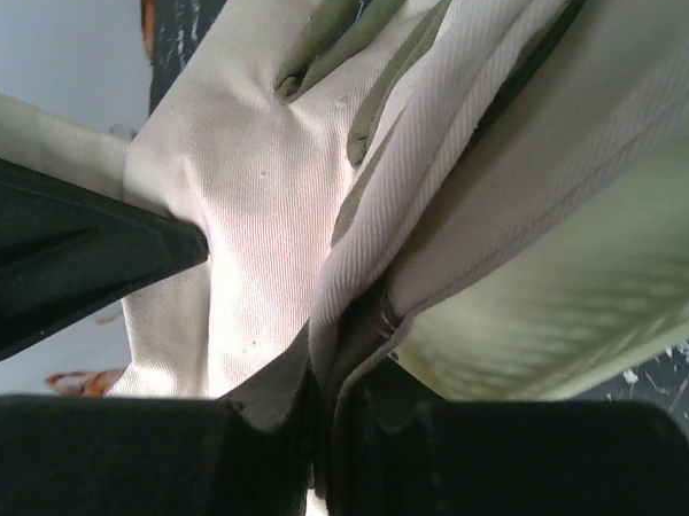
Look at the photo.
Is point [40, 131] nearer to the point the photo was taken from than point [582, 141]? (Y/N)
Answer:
N
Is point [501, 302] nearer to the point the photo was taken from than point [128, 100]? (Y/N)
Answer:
Y
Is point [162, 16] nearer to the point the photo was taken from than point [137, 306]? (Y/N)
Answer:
N
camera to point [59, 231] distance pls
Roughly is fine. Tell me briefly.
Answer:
132 mm.
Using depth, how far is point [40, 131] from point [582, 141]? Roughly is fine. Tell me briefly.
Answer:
Approximately 140 mm.
